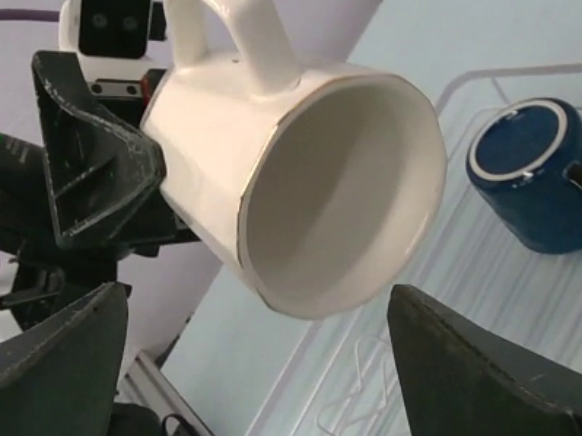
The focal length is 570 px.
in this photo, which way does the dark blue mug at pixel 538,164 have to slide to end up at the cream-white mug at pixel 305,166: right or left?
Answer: left
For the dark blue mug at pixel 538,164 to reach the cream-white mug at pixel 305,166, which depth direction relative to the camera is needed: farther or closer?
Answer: closer
